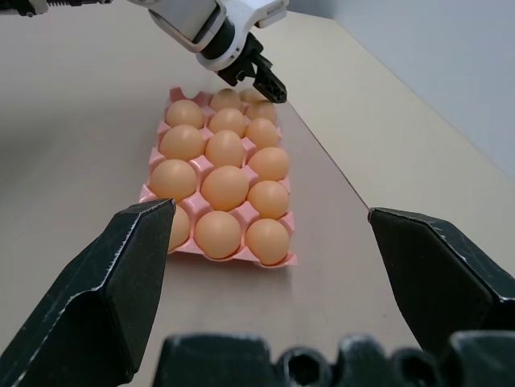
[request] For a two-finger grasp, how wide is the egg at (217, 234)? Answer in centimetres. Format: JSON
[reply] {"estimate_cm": 3.9}
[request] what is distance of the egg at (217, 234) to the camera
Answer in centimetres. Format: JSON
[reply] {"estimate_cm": 25.0}
